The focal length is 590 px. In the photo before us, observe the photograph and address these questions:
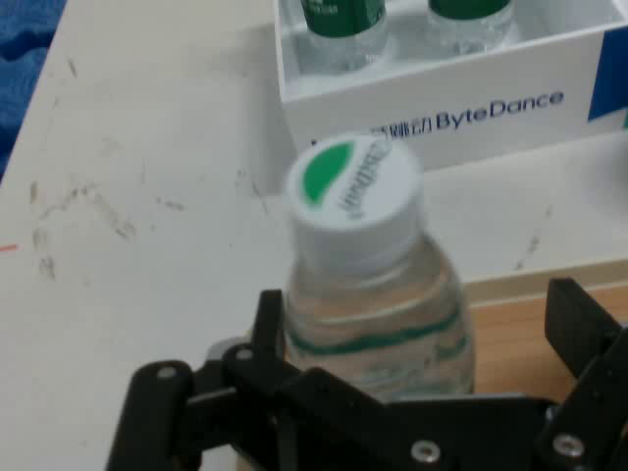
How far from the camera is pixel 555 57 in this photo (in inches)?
12.94

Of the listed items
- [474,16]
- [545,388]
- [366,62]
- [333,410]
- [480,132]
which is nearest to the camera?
[333,410]

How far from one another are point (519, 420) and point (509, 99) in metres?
0.273

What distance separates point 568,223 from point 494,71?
0.315ft

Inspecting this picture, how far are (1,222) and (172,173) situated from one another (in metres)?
0.129

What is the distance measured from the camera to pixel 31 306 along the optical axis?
37.8cm

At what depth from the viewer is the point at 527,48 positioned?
0.322 metres

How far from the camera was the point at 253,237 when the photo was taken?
0.377m

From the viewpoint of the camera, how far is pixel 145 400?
4.70 inches

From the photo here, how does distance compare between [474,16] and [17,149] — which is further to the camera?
[17,149]

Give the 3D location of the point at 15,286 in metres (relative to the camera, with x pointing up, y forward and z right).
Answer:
(-0.034, 0.392, -0.196)

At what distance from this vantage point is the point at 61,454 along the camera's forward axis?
0.311m

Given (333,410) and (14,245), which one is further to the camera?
(14,245)

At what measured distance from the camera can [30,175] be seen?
18.11 inches

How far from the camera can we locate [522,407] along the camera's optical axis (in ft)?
0.380

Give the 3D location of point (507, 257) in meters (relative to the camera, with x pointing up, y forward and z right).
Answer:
(-0.013, 0.333, 0.108)

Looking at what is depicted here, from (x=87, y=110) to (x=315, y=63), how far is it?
0.635ft
